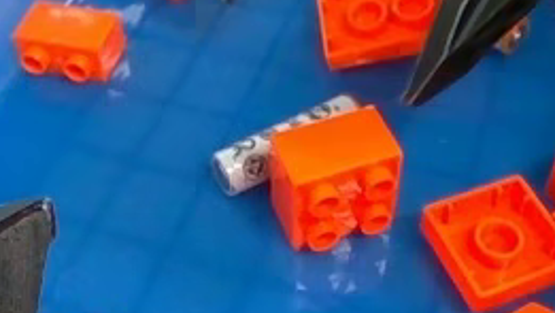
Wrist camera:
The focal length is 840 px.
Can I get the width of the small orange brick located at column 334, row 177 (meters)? Roughly 0.034 m.
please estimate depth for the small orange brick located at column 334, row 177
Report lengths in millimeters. It's roughly 205 mm from the lens.
